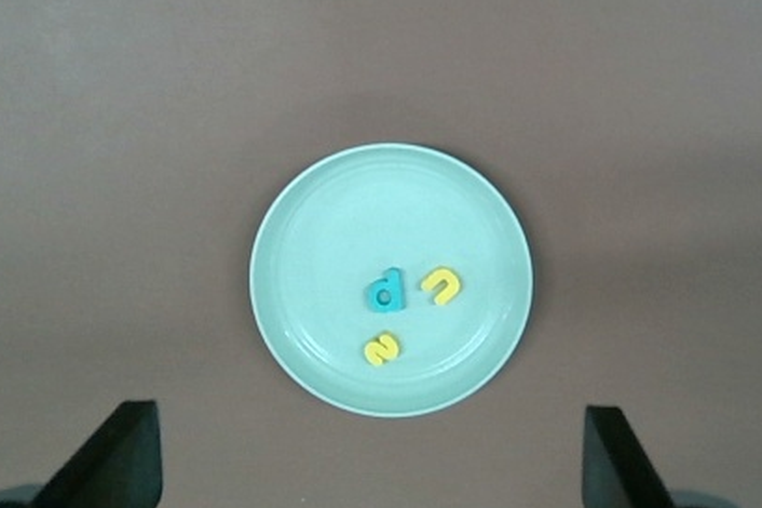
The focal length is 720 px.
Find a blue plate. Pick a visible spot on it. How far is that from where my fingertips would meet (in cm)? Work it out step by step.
Where the fingertips would meet: pixel (378, 421), depth ≈ 16.4 cm
Blue plate: pixel (377, 216), depth ≈ 52.0 cm
Ahead = object depth - fingertip depth = 52.0 - 16.4 = 35.6 cm
Right of the fingertips ≈ -2.4 cm
Down from the fingertips ≈ -1.8 cm
Straight-line distance = sqrt(ahead^2 + right^2 + down^2) = sqrt(35.6^2 + (-2.4)^2 + (-1.8)^2) = 35.7 cm
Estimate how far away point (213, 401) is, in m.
0.55
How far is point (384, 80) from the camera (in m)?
0.51
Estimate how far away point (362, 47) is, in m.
0.51
